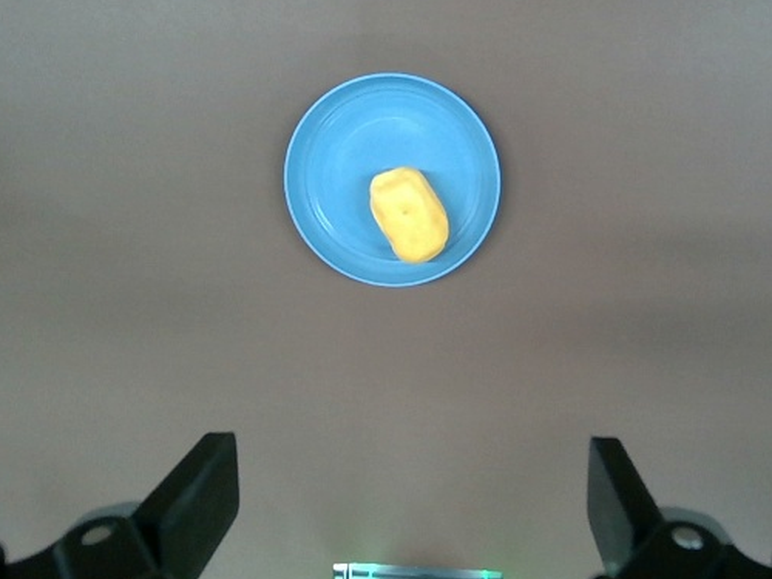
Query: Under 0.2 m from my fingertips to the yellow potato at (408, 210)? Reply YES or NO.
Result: NO
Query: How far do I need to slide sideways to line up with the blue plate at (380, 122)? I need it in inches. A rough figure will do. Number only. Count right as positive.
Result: -2
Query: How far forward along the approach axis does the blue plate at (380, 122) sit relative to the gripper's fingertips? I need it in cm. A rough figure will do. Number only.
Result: 41
